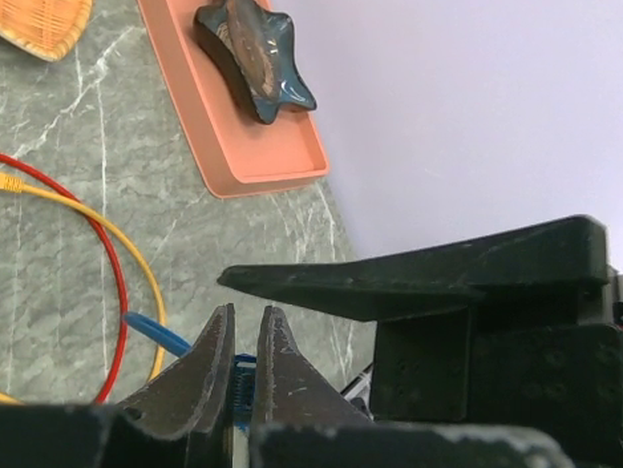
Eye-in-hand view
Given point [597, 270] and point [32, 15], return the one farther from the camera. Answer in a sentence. My answer is point [32, 15].
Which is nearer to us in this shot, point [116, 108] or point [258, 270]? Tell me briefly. Looks like point [258, 270].
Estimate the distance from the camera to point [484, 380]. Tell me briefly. Maybe 7 inches.
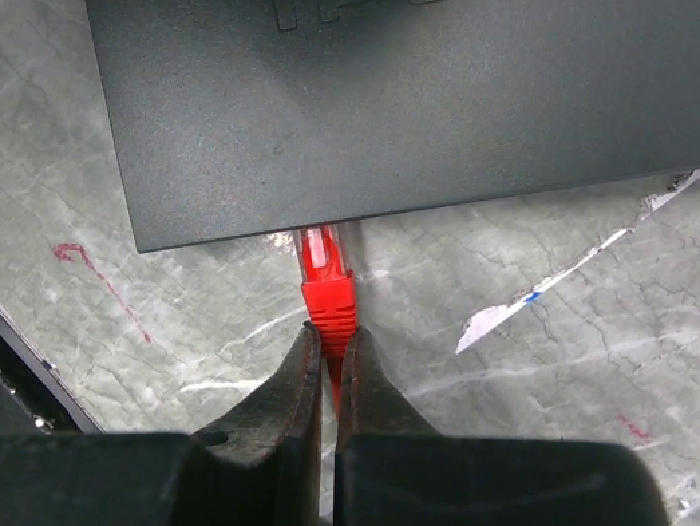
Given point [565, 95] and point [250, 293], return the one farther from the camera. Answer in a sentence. My answer is point [250, 293].
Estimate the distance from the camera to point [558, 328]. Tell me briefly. Maybe 6 inches.
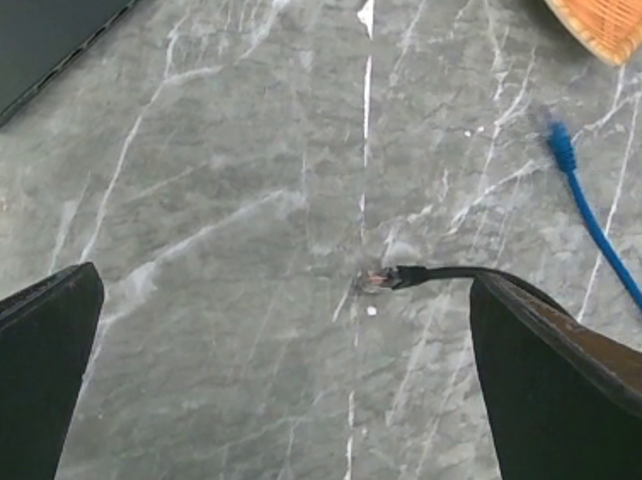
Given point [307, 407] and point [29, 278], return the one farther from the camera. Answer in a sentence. My answer is point [307, 407].
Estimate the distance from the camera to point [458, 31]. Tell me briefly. Maybe 15 inches.
